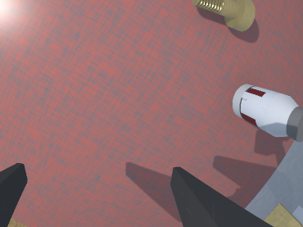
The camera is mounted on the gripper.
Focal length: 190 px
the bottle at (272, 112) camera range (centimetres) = 15.8
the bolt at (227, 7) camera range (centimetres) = 15.9
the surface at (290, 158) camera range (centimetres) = 152.2
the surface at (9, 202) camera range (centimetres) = 7.7
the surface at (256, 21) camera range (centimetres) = 20.0
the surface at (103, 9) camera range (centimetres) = 16.1
